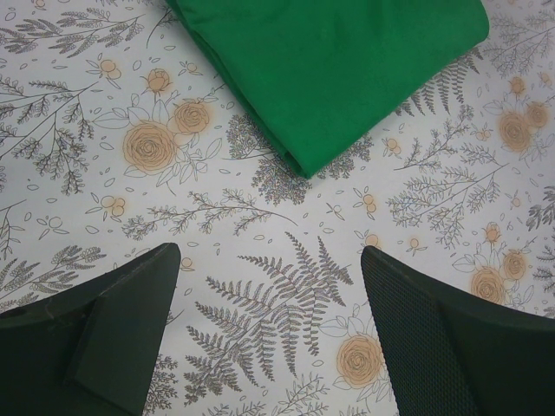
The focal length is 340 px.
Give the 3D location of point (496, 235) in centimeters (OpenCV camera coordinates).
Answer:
(22.1, 2.4, 32.9)

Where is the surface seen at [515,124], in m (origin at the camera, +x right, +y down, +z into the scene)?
(0.261, -0.093, 0.358)

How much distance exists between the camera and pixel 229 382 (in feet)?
0.810

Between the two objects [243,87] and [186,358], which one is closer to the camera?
[186,358]

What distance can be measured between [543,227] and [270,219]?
28.9 centimetres

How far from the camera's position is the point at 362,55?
0.284 m

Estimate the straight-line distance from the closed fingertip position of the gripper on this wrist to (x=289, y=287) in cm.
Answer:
12.8

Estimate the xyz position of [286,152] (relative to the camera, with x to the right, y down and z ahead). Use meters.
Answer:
(0.013, -0.046, 0.270)

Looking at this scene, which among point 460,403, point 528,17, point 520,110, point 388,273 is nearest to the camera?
point 460,403

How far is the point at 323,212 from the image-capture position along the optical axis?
287 mm

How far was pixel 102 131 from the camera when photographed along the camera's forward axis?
25.3 centimetres

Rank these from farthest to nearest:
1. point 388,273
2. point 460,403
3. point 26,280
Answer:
point 26,280
point 388,273
point 460,403

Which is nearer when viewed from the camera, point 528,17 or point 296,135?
point 296,135

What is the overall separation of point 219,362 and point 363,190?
0.602 feet

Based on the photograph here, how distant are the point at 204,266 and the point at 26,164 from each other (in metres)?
0.144

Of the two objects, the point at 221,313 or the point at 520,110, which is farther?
the point at 520,110

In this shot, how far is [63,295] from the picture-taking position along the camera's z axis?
8.9cm

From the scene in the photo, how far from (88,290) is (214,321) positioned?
0.564 ft

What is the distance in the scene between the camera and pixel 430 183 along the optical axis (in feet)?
1.046

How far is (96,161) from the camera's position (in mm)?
248

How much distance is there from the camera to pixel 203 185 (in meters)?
0.265

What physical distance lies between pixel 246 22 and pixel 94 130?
0.473 feet

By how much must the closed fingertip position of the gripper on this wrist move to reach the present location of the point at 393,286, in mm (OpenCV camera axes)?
(41, 6, -40)

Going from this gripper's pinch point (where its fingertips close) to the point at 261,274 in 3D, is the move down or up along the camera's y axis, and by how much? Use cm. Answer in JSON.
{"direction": "down", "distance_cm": 3.1}

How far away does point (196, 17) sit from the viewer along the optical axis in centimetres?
26.1

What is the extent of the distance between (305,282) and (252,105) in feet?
0.479

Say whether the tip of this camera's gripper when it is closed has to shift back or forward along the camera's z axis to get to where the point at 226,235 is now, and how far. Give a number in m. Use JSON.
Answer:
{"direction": "forward", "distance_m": 0.114}
